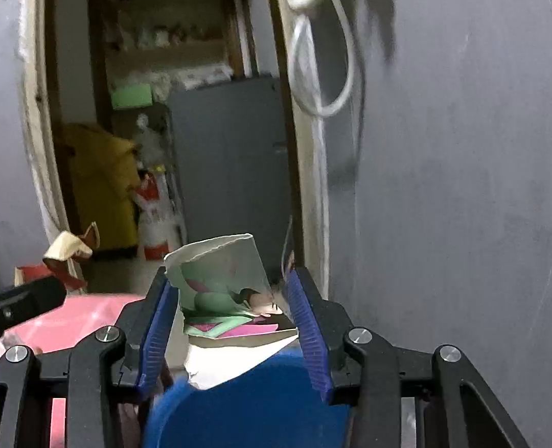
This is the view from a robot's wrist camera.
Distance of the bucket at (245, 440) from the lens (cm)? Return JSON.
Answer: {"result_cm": 44.2}
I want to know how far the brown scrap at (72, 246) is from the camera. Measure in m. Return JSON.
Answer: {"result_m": 0.148}
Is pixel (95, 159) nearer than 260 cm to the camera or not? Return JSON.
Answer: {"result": true}
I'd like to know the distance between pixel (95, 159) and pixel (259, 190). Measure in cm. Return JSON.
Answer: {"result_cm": 93.6}
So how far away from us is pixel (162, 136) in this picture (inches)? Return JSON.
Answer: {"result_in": 61.5}
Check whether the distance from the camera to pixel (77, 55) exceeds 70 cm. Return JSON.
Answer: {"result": true}
